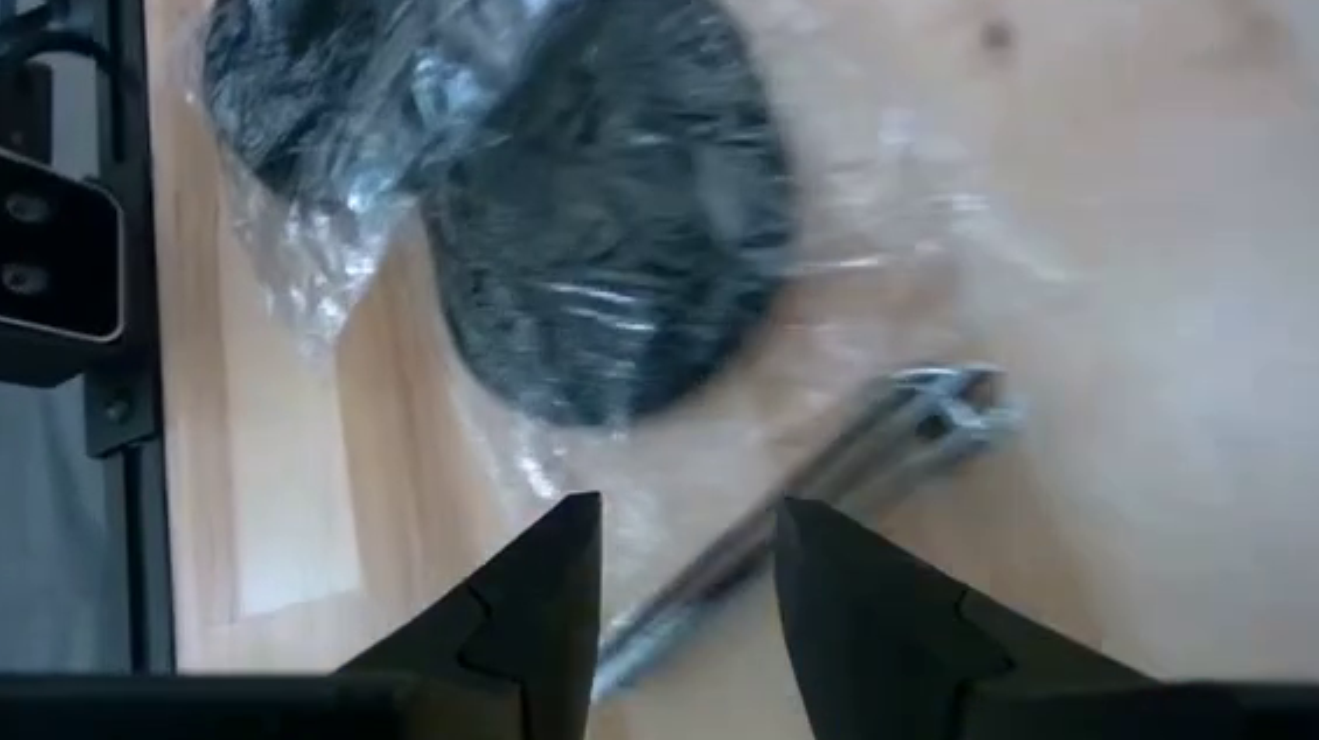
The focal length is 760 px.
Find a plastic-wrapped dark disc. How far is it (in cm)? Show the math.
Location: (608, 220)
Edge pixels: (493, 389), (746, 50)
Apparent size = √((746 − 493)² + (389 − 50)²) = 423 px
Actual size ≈ 7.9 cm
Depth = focal length × actual size ÷ apparent size = 760 × 7.9 ÷ 423 = 14.2 cm
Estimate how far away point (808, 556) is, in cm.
8.8
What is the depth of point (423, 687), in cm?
3.8
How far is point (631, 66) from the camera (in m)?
0.14
